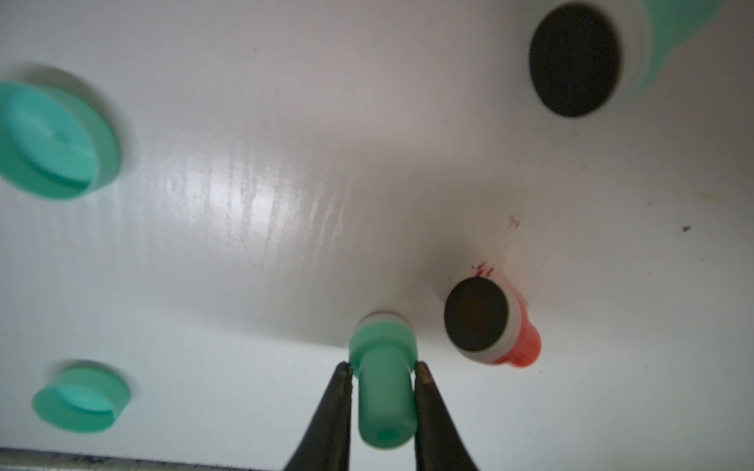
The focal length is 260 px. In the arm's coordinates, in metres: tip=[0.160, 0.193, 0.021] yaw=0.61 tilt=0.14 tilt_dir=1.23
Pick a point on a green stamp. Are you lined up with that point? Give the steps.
Green stamp: pixel (383, 407)
Where the gripper would land: (385, 381)
Error right in the image ≈ -0.003 m
Error up in the image ≈ 0.012 m, ignoring height (the point only appears below the landing spot because of the viewpoint)
Image right, in the arm's axes = (cos(yaw), sin(yaw)) = (cos(0.61), sin(0.61)) = (0.820, 0.573)
Image up, in the arm's axes = (-sin(yaw), cos(yaw)) = (-0.573, 0.820)
Move = error right × image right + error up × image up = -0.003 × (0.820, 0.573) + 0.012 × (-0.573, 0.820) = (-0.009, 0.008) m
New position = tip + move = (0.160, 0.193) + (-0.009, 0.008) = (0.151, 0.201) m
Length of the move = √((-0.009)² + 0.008²) = 0.012 m
Lined up (within 0.02 m)? 0.012 < 0.02, so yes
